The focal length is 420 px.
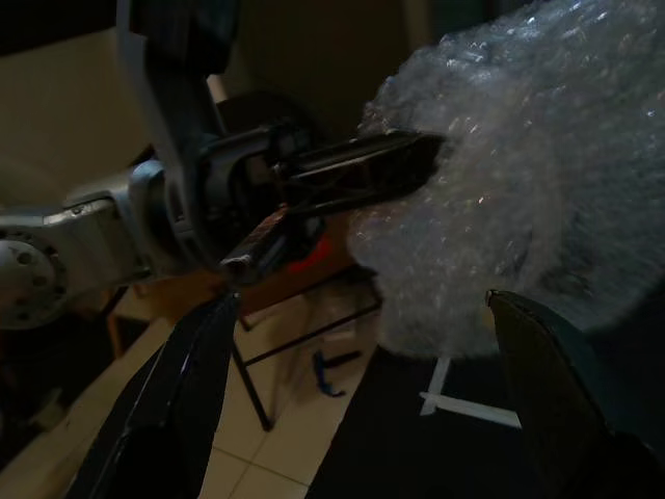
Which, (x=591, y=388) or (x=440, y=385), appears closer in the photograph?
(x=591, y=388)

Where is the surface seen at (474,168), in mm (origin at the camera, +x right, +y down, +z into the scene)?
(49, -25, 145)

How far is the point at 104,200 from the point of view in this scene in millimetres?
192

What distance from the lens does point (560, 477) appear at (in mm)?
77

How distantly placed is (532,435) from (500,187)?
3.29 inches

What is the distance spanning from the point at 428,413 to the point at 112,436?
92.9 centimetres

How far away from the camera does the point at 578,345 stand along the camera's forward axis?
78 mm

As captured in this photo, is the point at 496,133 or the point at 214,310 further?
the point at 496,133

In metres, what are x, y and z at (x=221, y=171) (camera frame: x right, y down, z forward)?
(-0.043, -0.028, 0.165)

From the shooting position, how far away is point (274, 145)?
0.532ft

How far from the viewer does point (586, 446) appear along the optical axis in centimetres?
6.8

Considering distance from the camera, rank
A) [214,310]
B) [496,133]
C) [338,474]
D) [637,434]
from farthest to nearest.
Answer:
1. [338,474]
2. [496,133]
3. [214,310]
4. [637,434]

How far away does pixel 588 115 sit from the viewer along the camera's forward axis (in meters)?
0.137

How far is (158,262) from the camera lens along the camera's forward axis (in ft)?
0.659

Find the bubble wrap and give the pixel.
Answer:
[520, 187]

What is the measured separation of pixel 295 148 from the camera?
0.172m

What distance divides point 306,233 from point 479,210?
72 mm

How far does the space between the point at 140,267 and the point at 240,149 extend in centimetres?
8.5
